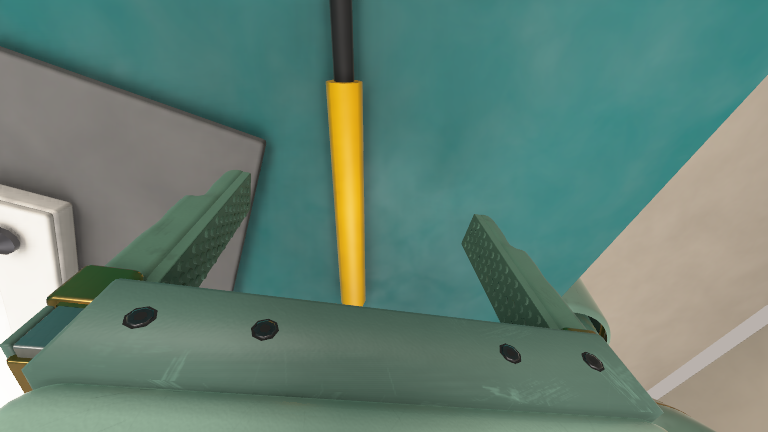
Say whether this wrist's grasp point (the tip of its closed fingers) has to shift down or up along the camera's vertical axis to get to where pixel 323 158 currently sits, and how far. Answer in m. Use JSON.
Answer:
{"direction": "up", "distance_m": 0.031}

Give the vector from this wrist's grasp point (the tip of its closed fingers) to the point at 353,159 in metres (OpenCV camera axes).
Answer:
(-0.007, -0.028, 0.008)

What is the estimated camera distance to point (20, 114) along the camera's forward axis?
5.71 inches

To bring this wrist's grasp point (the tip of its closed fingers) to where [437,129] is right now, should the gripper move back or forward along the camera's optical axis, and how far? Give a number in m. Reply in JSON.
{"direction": "forward", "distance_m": 0.020}

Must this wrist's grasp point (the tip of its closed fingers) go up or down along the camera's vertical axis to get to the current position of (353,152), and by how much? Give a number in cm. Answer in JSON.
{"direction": "up", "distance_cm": 3.1}

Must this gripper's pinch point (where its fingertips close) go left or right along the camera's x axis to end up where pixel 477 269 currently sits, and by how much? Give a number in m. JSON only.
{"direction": "right", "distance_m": 0.054}

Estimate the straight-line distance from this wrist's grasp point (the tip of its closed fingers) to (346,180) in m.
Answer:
0.024

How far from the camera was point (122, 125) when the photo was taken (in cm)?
15.1

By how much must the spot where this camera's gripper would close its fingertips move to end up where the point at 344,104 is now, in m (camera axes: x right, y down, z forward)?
(-0.010, -0.051, -0.007)

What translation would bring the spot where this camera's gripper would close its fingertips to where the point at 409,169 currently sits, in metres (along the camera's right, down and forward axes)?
(0.025, -0.026, 0.031)

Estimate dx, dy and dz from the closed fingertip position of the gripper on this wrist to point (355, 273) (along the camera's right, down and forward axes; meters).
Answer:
(-0.010, 0.041, 0.048)

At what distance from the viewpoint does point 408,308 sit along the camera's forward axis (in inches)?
9.62

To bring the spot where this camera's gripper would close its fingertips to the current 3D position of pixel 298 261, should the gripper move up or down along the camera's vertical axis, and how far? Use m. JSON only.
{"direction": "down", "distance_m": 0.035}

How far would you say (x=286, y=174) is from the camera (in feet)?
0.590

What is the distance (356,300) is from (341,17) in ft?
0.550

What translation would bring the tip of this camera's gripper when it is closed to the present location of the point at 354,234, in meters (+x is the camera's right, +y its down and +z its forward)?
(-0.009, 0.014, 0.032)

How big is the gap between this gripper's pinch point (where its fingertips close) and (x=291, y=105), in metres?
0.070

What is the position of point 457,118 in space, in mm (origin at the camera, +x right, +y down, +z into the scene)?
(42, -55, 170)
